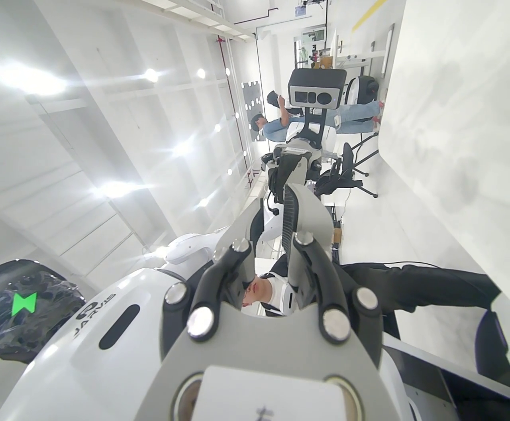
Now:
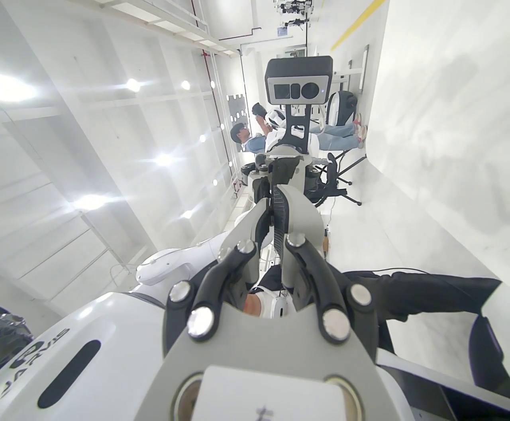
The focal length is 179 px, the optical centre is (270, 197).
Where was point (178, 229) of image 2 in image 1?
[194, 216]
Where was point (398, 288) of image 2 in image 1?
[407, 280]
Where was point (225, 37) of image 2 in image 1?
[241, 20]
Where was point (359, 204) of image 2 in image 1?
[375, 196]
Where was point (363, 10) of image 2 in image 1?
out of view
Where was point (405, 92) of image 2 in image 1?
[416, 90]
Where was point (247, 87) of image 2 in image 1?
[262, 73]
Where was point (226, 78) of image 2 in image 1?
[241, 64]
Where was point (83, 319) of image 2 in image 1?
[124, 287]
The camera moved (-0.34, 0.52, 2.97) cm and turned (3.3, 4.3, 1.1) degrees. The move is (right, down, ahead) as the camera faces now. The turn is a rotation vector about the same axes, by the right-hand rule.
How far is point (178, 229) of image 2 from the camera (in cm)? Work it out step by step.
Same point in image 1: (194, 216)
Lens distortion: small
Corrected for the turn = (194, 216) rotated by (-3.3, -4.3, -1.1) degrees = (177, 229)
Disparity in x = 177 - 178 = -1 px, too small to triangulate
Depth by eye ≈ 432.7 cm
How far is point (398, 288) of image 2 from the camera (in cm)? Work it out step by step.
Same point in image 1: (407, 280)
Lens distortion: small
Corrected for the turn = (407, 280) rotated by (-3.3, -4.3, -1.1) degrees = (392, 286)
Disparity in x = 392 - 398 = -6 px, too small to triangulate
Depth by eye ≈ 65.5 cm
